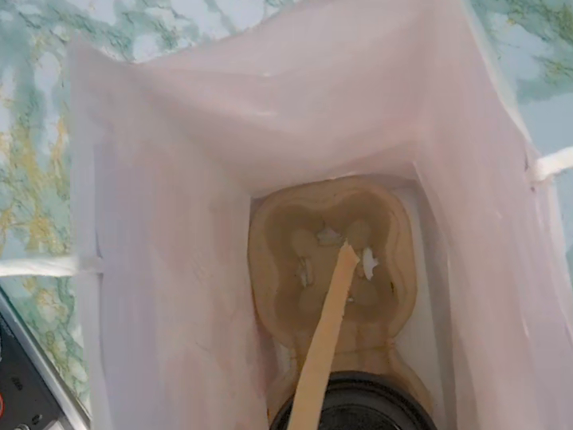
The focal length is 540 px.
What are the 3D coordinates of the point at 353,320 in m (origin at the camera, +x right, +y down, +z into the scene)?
(0.045, 0.067, 0.353)

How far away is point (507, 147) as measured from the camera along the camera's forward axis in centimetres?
15.1

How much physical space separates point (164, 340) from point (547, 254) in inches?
5.31

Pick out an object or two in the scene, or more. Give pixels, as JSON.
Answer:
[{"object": "thin tan stick", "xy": [308, 368]}]

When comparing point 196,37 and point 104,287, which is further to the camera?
point 196,37

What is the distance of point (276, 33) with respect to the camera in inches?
6.68

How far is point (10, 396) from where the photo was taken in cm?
42.5

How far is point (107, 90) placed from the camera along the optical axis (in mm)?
179

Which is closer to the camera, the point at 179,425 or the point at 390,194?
the point at 179,425

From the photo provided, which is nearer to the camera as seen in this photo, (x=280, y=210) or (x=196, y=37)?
(x=280, y=210)

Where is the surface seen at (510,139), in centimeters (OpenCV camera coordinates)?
(5.6, -1.6, 14.4)

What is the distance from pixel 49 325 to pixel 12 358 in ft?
0.141

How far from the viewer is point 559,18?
40.6cm

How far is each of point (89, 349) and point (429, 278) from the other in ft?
0.877

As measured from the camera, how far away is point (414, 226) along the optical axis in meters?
0.377

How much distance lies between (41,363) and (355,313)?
27.5 cm

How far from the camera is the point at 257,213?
368 mm

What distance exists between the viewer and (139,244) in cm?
19.1
